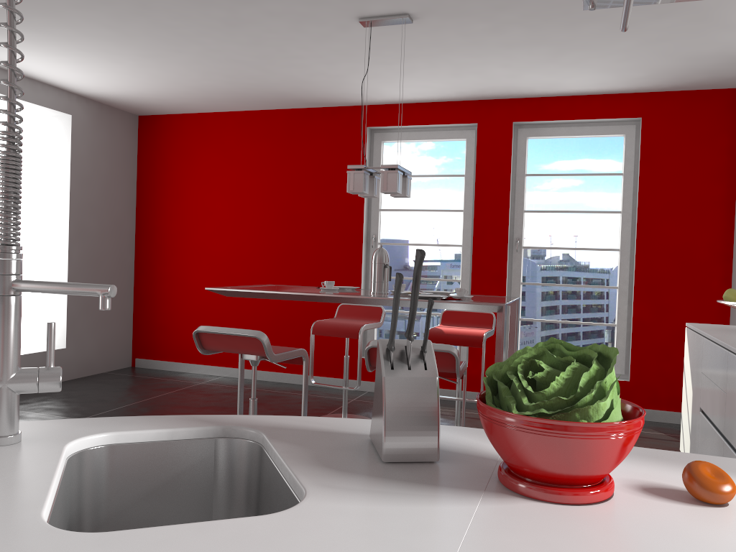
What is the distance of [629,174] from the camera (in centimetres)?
519

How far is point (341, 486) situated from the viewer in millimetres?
867

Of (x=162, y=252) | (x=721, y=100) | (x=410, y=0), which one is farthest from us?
(x=162, y=252)

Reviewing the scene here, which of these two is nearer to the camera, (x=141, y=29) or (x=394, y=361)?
(x=394, y=361)

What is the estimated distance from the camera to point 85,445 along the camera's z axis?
3.46 feet

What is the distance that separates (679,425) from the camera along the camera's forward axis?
194 inches

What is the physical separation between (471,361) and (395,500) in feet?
15.7

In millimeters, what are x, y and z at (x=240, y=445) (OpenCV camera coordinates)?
(-230, 306, 1147)

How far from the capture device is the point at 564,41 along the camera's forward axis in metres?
3.98

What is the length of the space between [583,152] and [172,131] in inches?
156

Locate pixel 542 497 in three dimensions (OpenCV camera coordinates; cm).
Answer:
(23, 29, 84)

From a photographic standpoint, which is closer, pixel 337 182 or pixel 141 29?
pixel 141 29

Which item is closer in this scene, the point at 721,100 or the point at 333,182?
the point at 721,100

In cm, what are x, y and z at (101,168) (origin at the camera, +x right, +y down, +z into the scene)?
(-255, -103, 611)

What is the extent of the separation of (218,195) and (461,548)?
5.92 m

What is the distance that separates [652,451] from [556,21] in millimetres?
3166

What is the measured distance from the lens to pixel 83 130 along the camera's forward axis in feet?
19.2

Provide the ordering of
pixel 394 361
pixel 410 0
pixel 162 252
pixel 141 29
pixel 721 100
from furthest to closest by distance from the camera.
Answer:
1. pixel 162 252
2. pixel 721 100
3. pixel 141 29
4. pixel 410 0
5. pixel 394 361

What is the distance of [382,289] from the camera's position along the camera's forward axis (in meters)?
3.68

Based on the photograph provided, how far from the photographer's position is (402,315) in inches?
229

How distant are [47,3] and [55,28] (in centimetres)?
43

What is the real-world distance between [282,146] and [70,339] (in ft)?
8.66

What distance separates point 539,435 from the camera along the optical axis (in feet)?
2.65
